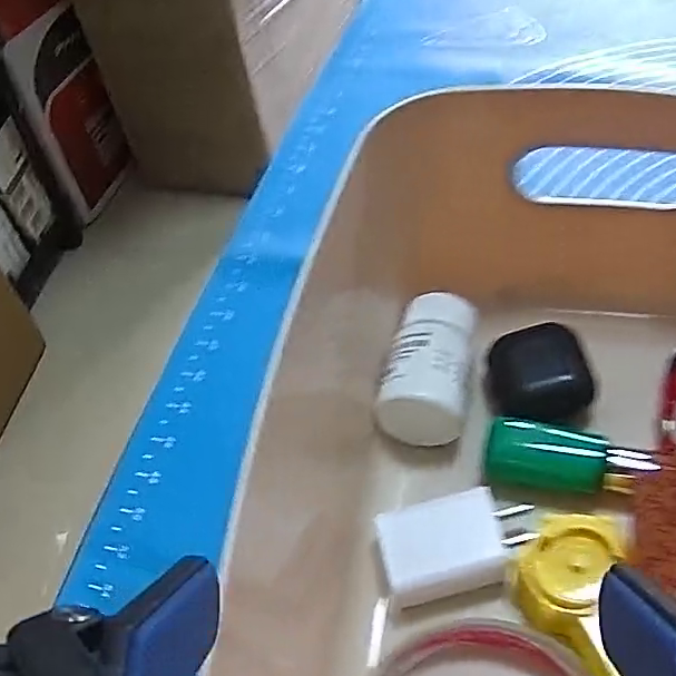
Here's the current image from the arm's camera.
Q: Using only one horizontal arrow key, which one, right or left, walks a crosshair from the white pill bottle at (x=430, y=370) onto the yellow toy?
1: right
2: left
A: 1
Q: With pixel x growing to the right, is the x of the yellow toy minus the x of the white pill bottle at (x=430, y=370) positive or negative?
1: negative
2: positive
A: 2
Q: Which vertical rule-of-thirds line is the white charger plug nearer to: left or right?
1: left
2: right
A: 2
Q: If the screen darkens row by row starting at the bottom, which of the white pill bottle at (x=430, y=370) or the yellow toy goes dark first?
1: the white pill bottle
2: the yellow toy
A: 2
